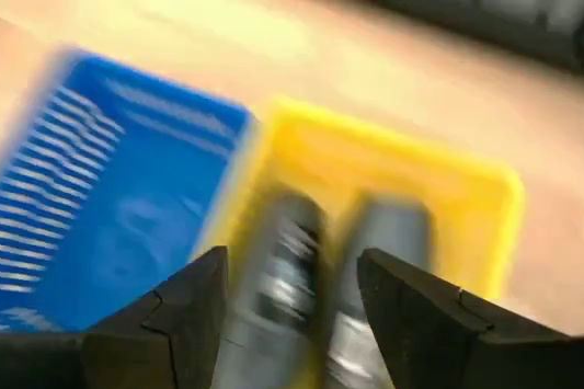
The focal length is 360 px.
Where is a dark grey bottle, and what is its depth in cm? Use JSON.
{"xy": [263, 341], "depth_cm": 15.3}
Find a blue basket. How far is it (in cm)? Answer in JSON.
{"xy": [91, 213], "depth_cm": 22.6}
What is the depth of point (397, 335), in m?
0.08
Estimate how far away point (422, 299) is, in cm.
7.3
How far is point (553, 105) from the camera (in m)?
0.21
